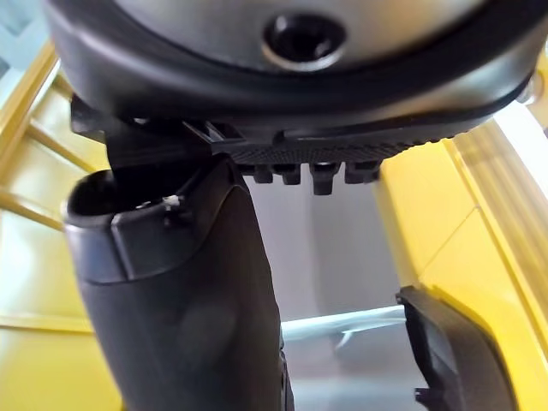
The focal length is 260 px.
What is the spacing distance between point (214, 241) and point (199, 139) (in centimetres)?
2.7

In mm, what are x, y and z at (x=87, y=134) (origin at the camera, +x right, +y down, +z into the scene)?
(-48, -19, 65)

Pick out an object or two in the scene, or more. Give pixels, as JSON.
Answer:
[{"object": "black housing", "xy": [454, 354]}]

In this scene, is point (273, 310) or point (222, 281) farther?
point (273, 310)

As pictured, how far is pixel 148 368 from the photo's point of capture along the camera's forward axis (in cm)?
6.0

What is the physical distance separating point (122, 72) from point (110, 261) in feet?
0.122

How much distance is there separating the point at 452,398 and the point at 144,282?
264mm

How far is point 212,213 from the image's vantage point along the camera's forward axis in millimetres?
63

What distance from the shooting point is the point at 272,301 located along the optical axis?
0.304 feet

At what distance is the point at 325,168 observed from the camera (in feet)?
0.388

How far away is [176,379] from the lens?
6.2cm

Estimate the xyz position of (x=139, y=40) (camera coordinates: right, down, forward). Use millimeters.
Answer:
(-25, -30, 46)

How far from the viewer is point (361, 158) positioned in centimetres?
9.2

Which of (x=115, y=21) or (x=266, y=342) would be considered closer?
(x=115, y=21)

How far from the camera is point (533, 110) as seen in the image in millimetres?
187

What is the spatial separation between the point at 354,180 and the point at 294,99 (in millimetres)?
75

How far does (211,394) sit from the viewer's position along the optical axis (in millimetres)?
65
